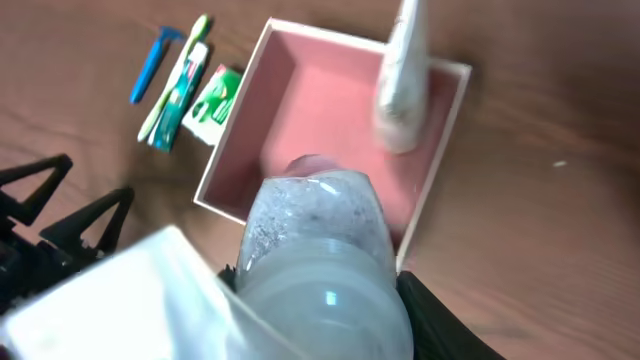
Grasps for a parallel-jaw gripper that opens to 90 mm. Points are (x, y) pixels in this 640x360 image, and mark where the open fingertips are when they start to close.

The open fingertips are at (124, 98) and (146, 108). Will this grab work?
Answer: No

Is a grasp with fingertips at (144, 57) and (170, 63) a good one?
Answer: Yes

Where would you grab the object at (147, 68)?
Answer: [[143, 61], [164, 71]]

